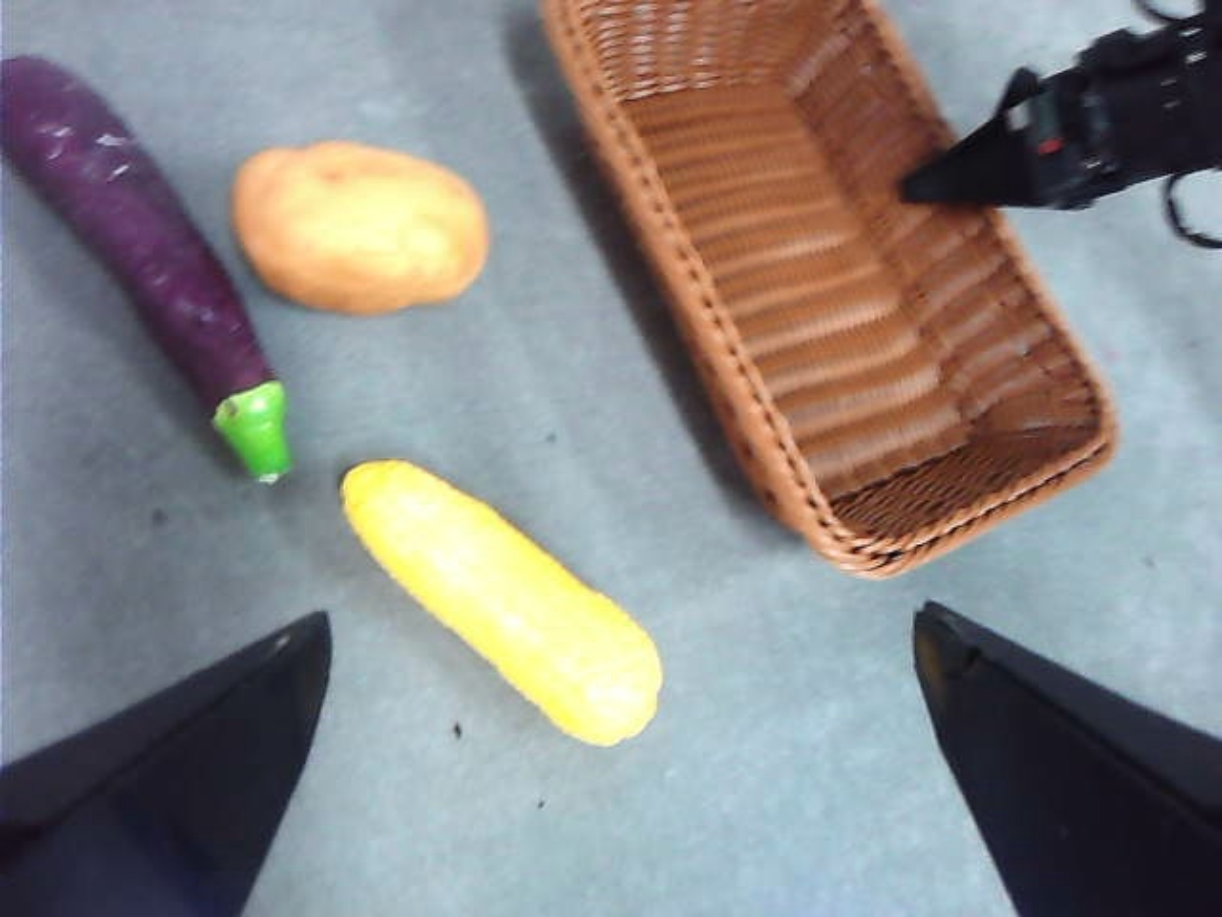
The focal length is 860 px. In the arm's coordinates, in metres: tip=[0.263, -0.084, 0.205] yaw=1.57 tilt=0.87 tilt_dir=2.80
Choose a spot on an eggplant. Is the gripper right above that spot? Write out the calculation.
Eggplant: pixel (65, 142)
Spot straight below the gripper: (417, 771)
Offset right in the image ≈ -0.142 m
Offset up in the image ≈ 0.190 m
Image right, in the arm's axes = (cos(yaw), sin(yaw)) = (cos(1.57), sin(1.57)) = (0.001, 1.000)
Image up, in the arm's axes = (-sin(yaw), cos(yaw)) = (-1.000, 0.001)
Move = offset right * image right + offset up * image up = -0.142 * (0.001, 1.000) + 0.190 * (-1.000, 0.001) = (-0.190, -0.142) m
Target = tip + move = (0.263, -0.084) + (-0.190, -0.142) = (0.073, -0.226) m
Distance to move = sqrt((-0.190)^2 + (-0.142)^2) = 0.237 m
Lined up (within 0.02 m)? 0.237 >= 0.02, so no
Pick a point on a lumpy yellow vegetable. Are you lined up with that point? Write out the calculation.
Lumpy yellow vegetable: pixel (558, 639)
Spot straight below the gripper: (417, 771)
Offset right in the image ≈ 0.035 m
Offset up in the image ≈ 0.039 m
Image right, in the arm's axes = (cos(yaw), sin(yaw)) = (cos(1.57), sin(1.57)) = (0.001, 1.000)
Image up, in the arm's axes = (-sin(yaw), cos(yaw)) = (-1.000, 0.001)
Move = offset right * image right + offset up * image up = 0.035 * (0.001, 1.000) + 0.039 * (-1.000, 0.001) = (-0.039, 0.035) m
Target = tip + move = (0.263, -0.084) + (-0.039, 0.035) = (0.224, -0.049) m
Distance to move = sqrt((-0.039)^2 + 0.035^2) = 0.052 m
Lined up (within 0.02 m)? 0.052 >= 0.02, so no
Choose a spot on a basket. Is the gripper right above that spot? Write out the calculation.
Basket: pixel (898, 377)
Spot straight below the gripper: (417, 771)
Offset right in the image ≈ 0.227 m
Offset up in the image ≈ 0.201 m
Image right, in the arm's axes = (cos(yaw), sin(yaw)) = (cos(1.57), sin(1.57)) = (0.001, 1.000)
Image up, in the arm's axes = (-sin(yaw), cos(yaw)) = (-1.000, 0.001)
Move = offset right * image right + offset up * image up = 0.227 * (0.001, 1.000) + 0.201 * (-1.000, 0.001) = (-0.201, 0.227) m
Target = tip + move = (0.263, -0.084) + (-0.201, 0.227) = (0.062, 0.143) m
Distance to move = sqrt((-0.201)^2 + 0.227^2) = 0.303 m
Lined up (within 0.02 m)? 0.303 >= 0.02, so no
